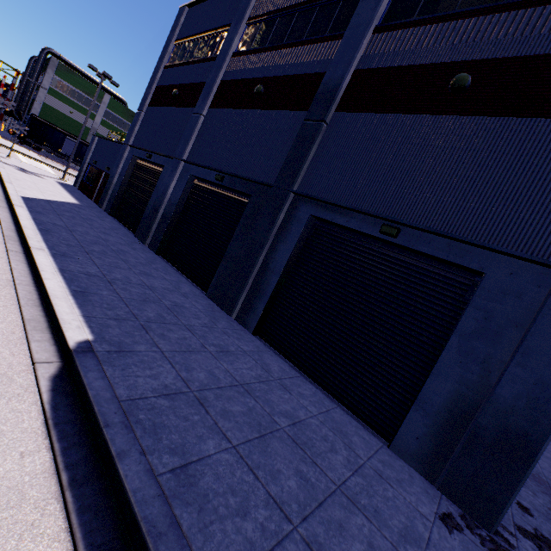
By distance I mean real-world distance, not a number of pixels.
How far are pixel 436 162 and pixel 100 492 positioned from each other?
8.88 m

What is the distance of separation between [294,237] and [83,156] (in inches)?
2173

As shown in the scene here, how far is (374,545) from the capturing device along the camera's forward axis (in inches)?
141

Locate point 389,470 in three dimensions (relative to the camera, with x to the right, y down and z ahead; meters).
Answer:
(2.21, 3.79, 5.35)

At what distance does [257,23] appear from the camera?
1344cm

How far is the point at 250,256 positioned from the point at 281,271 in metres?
1.39

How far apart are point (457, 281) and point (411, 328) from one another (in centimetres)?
153

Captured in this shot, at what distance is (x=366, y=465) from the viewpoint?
5.16 m

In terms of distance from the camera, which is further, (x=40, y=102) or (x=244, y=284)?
(x=40, y=102)

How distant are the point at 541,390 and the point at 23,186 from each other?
2174 cm

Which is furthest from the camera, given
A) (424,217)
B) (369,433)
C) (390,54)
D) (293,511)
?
(390,54)

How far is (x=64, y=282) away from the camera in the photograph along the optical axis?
647cm

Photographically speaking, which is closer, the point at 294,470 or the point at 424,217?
the point at 294,470

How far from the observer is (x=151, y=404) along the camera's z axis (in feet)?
13.5

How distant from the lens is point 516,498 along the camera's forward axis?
6.72 m

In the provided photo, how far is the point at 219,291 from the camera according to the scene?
10.8 meters

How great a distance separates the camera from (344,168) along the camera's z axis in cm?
860

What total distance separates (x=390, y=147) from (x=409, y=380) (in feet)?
20.7

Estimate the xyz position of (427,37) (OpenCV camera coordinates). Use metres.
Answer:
(4.35, -6.82, 7.89)

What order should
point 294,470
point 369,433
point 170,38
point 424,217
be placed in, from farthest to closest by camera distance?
1. point 170,38
2. point 424,217
3. point 369,433
4. point 294,470

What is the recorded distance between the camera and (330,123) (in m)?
9.32

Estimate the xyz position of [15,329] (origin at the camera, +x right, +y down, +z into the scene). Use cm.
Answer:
(-441, 91, 467)
